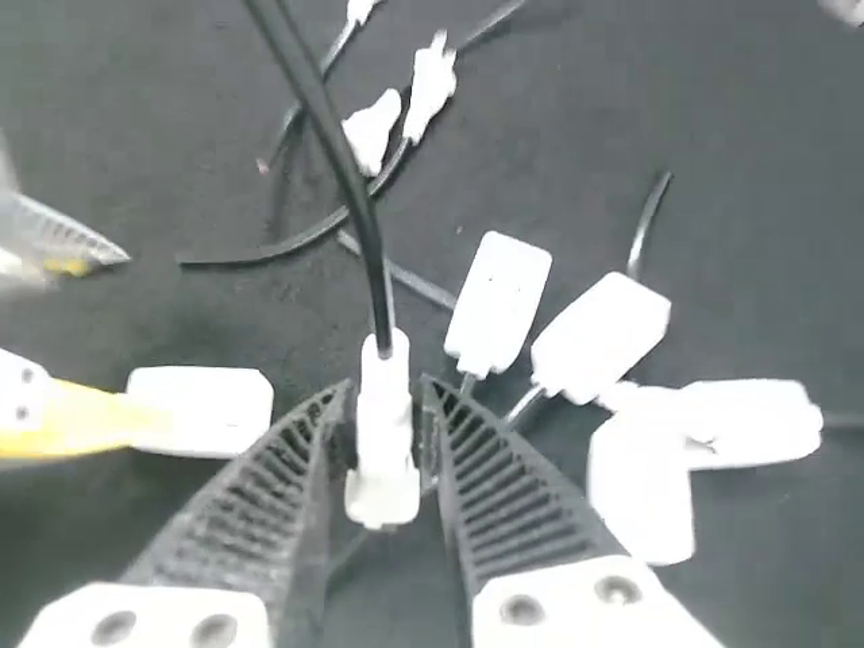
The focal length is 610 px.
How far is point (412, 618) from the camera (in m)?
0.220
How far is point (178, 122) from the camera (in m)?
0.289
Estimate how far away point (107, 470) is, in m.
0.231
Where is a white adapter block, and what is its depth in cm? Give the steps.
Pixel: (505, 282)
Edges: (459, 294), (531, 322)
Apparent span = √((531 - 459)² + (322 - 294)²) = 77 px
True span ≈ 3.1 cm
Distance = focal length × true span / apparent span = 610 × 3.1 / 77 = 24.6 cm
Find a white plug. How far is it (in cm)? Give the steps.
Pixel: (434, 87)
Edges: (411, 84), (454, 91)
Apparent span = √((454 - 411)² + (91 - 84)²) = 44 px
True span ≈ 2.1 cm
Distance = focal length × true span / apparent span = 610 × 2.1 / 44 = 29.1 cm
